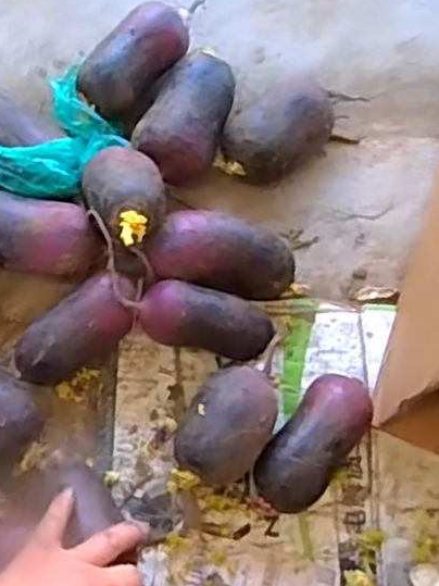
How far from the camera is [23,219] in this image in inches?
22.89

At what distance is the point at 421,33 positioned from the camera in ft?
2.494

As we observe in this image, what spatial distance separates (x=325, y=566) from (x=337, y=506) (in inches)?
1.78

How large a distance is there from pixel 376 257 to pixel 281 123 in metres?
0.145

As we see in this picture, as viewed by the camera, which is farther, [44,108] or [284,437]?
[44,108]

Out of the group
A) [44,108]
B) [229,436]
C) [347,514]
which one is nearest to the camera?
[229,436]

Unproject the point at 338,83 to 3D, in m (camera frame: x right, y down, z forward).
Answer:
(0.116, -0.207, 0.739)

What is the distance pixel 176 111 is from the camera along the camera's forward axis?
2.070 ft

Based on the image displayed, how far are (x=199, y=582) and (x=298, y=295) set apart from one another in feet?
0.781

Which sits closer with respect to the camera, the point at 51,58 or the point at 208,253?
the point at 208,253

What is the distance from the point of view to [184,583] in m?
0.577

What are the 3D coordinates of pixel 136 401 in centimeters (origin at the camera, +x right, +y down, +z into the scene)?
(-6.8, 8.7, 61.3)

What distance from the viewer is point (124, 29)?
25.74 inches

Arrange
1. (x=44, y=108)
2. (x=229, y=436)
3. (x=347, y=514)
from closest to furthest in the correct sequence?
1. (x=229, y=436)
2. (x=347, y=514)
3. (x=44, y=108)

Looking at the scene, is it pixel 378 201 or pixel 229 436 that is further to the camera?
pixel 378 201

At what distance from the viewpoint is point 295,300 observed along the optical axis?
655 millimetres

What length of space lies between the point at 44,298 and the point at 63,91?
7.28 inches

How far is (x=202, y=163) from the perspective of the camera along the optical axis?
0.651 metres

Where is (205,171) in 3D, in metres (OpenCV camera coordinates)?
(-0.013, -0.109, 0.663)

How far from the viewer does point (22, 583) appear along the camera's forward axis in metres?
0.445

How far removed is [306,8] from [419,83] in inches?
5.30

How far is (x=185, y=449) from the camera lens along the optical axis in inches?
22.02

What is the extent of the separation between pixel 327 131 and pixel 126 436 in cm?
31.9
